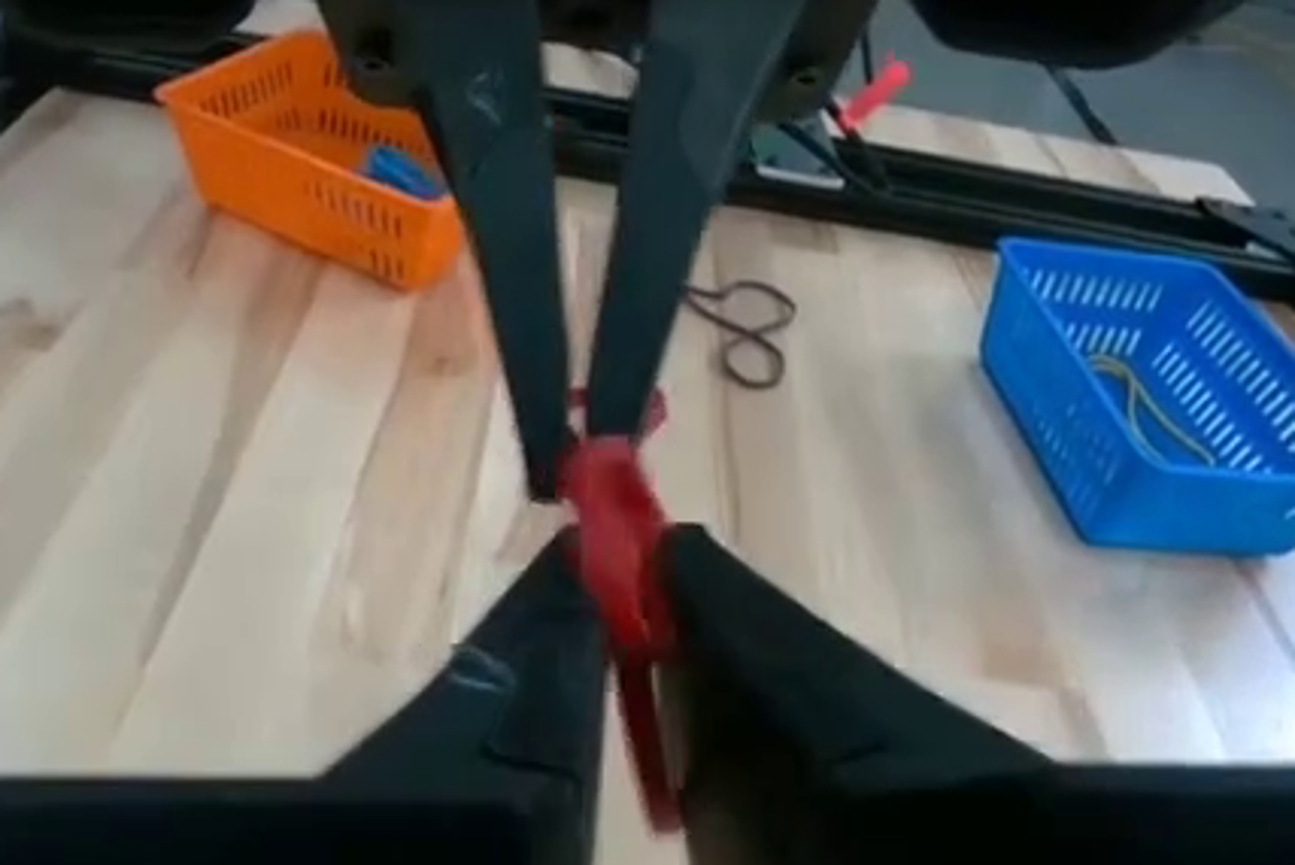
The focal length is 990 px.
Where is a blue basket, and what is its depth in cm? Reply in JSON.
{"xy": [1132, 474], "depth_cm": 36.3}
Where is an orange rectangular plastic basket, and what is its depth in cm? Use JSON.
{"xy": [301, 159], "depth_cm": 42.5}
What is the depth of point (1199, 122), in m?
3.10
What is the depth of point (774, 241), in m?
0.54
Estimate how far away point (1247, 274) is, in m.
0.56
